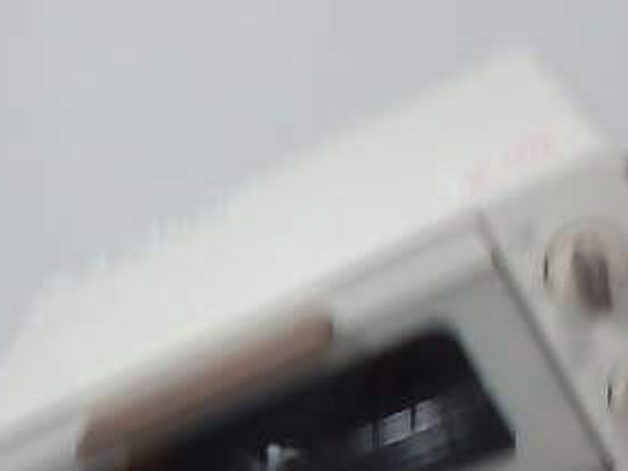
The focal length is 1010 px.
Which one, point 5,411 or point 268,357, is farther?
point 5,411

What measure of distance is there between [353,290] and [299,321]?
2.9cm

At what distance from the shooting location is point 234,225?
1.927 feet

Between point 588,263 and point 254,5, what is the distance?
0.453 metres

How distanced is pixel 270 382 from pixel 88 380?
0.311 feet

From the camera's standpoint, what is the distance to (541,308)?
463 mm

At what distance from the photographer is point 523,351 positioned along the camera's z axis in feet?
1.557

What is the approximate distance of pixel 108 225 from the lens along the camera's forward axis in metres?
0.882

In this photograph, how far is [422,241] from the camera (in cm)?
45.2

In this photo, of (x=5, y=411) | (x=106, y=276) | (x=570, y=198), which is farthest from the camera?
(x=106, y=276)

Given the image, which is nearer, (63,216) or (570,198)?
(570,198)

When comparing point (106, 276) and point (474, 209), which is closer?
point (474, 209)

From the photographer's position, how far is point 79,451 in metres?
0.463

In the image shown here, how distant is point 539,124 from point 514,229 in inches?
2.54

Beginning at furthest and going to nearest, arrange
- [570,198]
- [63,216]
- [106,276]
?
[63,216]
[106,276]
[570,198]

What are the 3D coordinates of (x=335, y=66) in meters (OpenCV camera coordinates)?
(0.017, -0.139, 0.842)

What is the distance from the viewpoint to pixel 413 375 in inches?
19.00

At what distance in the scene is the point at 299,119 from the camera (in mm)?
857

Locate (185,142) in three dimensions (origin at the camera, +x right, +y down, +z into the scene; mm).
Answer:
(-109, -79, 858)

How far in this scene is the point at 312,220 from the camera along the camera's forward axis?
1.739 ft

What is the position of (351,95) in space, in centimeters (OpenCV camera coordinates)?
(3.1, -11.7, 85.2)

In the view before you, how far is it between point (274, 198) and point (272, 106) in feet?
0.892

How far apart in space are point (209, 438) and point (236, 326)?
0.067 m
